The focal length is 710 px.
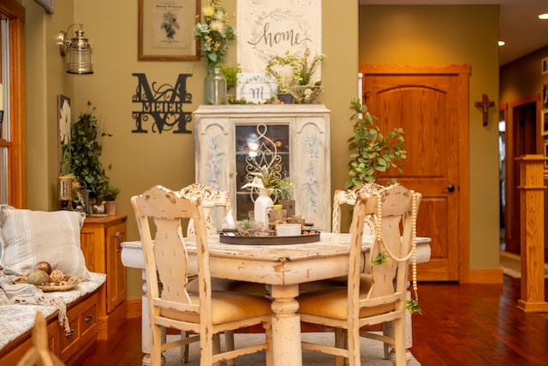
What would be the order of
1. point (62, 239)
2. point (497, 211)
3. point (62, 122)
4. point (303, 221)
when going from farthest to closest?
point (497, 211) > point (62, 122) > point (62, 239) > point (303, 221)

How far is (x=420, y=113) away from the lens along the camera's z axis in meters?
7.35

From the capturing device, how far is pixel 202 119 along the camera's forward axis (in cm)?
524

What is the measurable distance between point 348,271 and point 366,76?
4.55 m

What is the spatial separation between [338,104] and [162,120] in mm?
1433

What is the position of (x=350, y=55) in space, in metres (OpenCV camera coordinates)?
(0.62, -1.03, 5.75)

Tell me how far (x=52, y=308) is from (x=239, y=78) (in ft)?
8.66

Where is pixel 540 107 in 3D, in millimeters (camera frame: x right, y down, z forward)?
(3512, -992, 9398)

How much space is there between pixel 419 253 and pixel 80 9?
3.61 m

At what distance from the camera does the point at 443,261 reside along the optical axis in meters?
7.30

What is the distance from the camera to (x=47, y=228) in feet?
14.2

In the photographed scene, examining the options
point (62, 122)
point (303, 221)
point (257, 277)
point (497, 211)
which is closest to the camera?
point (257, 277)

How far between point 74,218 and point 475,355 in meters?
2.62

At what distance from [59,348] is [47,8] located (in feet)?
7.76

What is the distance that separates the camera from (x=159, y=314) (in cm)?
320

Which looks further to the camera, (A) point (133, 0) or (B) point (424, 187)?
(B) point (424, 187)

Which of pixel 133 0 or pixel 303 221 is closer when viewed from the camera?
pixel 303 221

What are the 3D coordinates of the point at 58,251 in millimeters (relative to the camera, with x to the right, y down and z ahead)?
(-1298, 413, 4301)

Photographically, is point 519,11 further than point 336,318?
Yes

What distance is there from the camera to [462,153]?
7.31 metres

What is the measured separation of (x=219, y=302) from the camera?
3096 millimetres

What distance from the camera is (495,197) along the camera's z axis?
7.34 m

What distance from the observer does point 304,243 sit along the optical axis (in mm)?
3424
